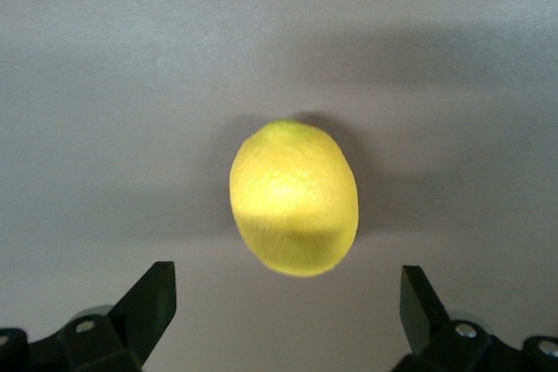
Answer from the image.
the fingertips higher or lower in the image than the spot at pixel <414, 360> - higher
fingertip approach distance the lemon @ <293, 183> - 0.8 centimetres
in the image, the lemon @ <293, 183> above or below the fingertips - above
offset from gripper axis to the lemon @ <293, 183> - right: 0.2 centimetres and up: 4.2 centimetres
